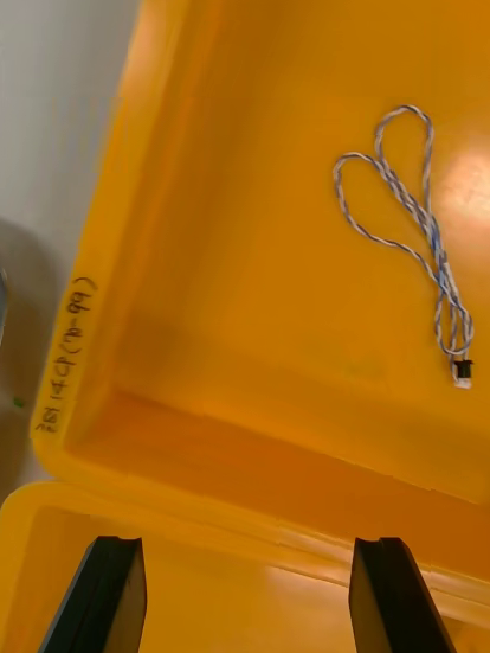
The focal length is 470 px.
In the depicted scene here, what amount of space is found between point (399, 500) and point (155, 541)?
164mm

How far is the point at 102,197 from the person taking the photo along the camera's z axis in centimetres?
18.1

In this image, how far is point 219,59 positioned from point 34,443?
202 millimetres

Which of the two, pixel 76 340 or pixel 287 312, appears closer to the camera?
pixel 76 340

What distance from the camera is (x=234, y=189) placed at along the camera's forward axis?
243mm

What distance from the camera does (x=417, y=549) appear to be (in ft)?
0.82

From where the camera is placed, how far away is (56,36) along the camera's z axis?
0.721ft

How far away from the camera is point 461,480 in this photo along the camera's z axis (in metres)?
0.30

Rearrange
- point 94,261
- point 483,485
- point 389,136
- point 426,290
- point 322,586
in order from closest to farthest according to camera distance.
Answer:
point 94,261
point 389,136
point 426,290
point 483,485
point 322,586

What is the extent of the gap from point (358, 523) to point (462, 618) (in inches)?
3.12

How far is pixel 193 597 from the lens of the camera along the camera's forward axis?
1.098 feet

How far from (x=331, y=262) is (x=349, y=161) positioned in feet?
0.17

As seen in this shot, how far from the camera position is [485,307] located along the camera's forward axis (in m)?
0.26

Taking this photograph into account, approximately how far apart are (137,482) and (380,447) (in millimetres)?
153

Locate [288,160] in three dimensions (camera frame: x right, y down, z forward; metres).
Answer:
(0.022, -0.085, 0.238)

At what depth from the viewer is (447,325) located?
265mm

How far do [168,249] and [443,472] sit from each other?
0.729ft

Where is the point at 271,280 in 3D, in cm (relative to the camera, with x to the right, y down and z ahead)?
(1.5, -2.5, 25.8)

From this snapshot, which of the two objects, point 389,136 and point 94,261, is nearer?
point 94,261

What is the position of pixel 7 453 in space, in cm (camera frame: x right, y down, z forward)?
(-15.1, 8.0, 29.6)

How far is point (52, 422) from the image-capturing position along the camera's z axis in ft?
0.70

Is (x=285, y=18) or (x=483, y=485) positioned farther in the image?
(x=483, y=485)

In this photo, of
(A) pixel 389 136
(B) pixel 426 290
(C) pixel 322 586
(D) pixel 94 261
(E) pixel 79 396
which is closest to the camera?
(D) pixel 94 261
